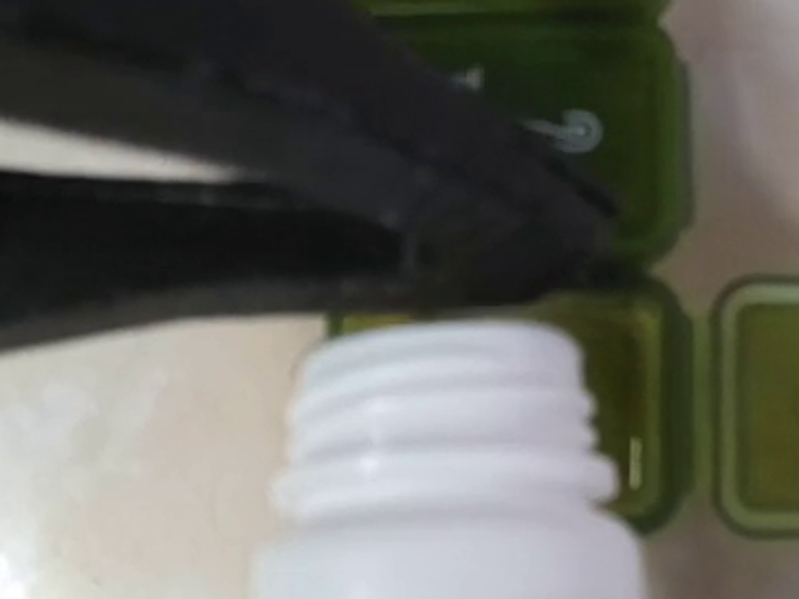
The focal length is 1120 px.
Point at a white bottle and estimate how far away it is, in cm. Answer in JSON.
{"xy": [445, 549], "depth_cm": 7.8}
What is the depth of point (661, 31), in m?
0.13
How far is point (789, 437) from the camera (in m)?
0.12
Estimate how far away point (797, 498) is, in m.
0.12
